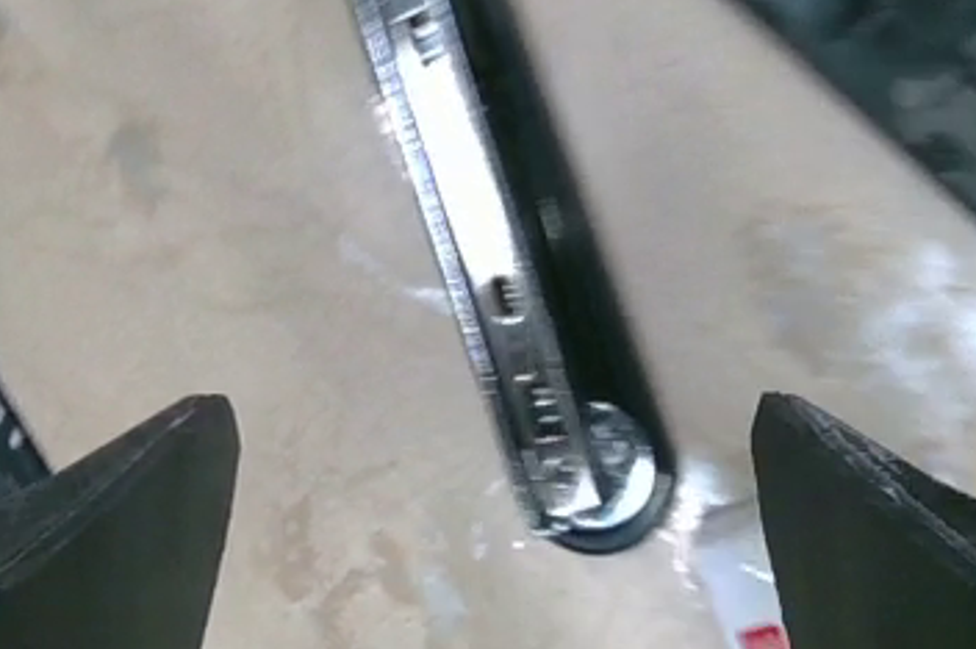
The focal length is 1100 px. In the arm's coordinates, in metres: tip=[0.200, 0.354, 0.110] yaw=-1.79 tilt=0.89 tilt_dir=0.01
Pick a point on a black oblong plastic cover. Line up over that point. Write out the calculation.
Black oblong plastic cover: at (913, 20)
Going straight down, the gripper lands at: (609, 365)
Error right in the image ≈ 0.062 m
Error up in the image ≈ 0.070 m
Image right, in the arm's axes = (cos(yaw), sin(yaw)) = (cos(-1.79), sin(-1.79)) = (-0.217, -0.976)
Image up, in the arm's axes = (-sin(yaw), cos(yaw)) = (0.976, -0.217)
Move = error right × image right + error up × image up = 0.062 × (-0.217, -0.976) + 0.070 × (0.976, -0.217) = (0.055, -0.076) m
Goal = tip + move = (0.200, 0.354) + (0.055, -0.076) = (0.255, 0.278) m
Length of the move = √(0.055² + (-0.076)²) = 0.094 m
Lined up before the move (within 0.02 m)? 0.094 ≥ 0.02, so no
